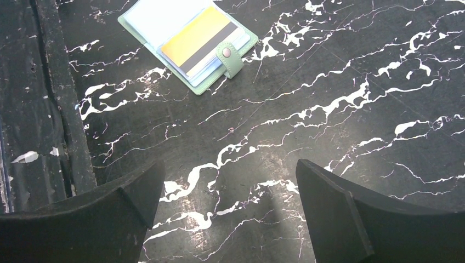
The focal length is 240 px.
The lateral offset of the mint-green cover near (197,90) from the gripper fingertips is 1.5 inches left.
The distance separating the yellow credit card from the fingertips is 8.0 inches.
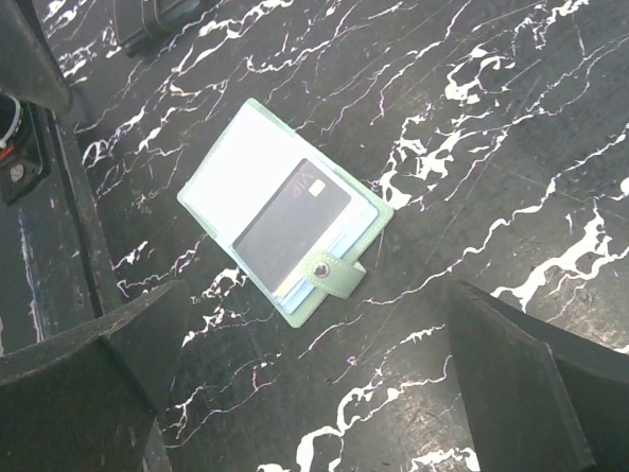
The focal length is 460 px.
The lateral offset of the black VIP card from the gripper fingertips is 0.2 inches left.
